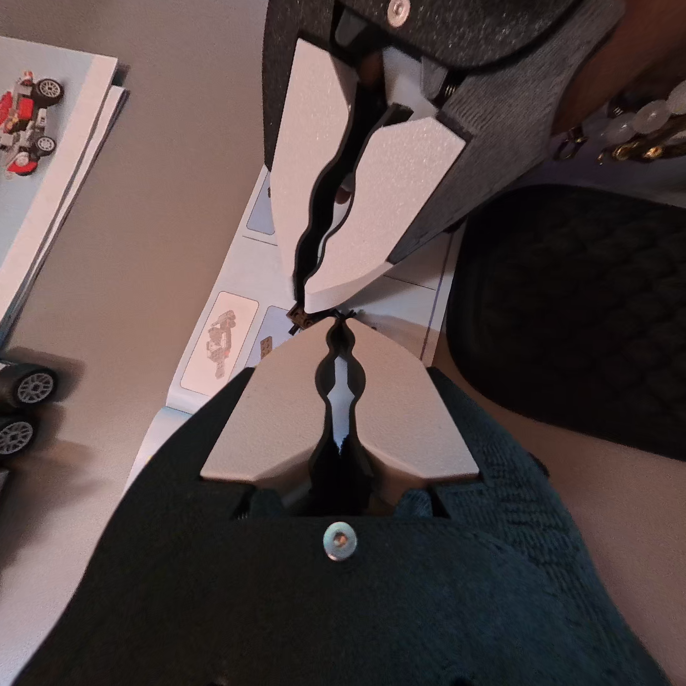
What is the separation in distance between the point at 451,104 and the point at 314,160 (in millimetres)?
47

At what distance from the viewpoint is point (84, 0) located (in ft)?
0.65

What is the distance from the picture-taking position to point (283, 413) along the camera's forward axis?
7.9 centimetres

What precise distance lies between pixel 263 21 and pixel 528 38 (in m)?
0.22

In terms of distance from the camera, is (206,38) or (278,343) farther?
(206,38)

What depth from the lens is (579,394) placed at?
0.427ft

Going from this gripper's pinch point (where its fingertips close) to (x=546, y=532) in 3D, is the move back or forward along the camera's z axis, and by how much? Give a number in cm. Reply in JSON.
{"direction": "back", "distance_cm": 9.0}

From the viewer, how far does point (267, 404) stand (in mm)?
82

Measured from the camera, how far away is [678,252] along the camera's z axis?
0.14m

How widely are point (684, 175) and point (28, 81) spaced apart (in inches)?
16.02

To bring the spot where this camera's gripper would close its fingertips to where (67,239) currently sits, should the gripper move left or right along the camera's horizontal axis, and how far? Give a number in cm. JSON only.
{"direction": "left", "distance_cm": 15.8}

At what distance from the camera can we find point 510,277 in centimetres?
14.2

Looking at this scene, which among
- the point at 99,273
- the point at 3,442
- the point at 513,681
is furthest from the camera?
the point at 99,273

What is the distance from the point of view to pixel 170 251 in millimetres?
164

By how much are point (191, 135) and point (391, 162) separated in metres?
0.16

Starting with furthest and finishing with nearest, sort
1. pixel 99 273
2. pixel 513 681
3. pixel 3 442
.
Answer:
pixel 99 273, pixel 3 442, pixel 513 681

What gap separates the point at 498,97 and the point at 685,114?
0.09m

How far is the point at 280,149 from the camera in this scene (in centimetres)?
10.7

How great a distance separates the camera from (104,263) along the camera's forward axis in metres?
0.16

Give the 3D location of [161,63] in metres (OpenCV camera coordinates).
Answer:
(-0.119, -0.183, 0.189)

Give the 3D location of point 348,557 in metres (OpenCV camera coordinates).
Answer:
(0.001, 0.037, 0.049)

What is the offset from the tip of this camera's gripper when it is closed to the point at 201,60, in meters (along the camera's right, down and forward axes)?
(-0.092, -0.176, 0.045)

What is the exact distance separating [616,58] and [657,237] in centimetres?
10.7

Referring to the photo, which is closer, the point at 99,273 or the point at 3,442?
the point at 3,442

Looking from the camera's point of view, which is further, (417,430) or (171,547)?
(417,430)

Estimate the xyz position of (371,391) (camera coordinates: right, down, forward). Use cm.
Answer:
(0.9, 1.4, 8.6)

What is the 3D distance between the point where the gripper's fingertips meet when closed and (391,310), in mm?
32
